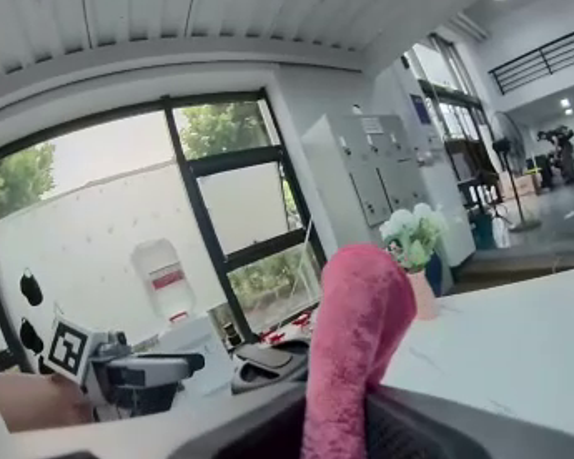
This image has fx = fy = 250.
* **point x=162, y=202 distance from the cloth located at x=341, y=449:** 2.18 m
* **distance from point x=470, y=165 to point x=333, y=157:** 2.59 m
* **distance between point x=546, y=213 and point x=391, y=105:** 2.58 m
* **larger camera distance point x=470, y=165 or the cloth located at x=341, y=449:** point x=470, y=165
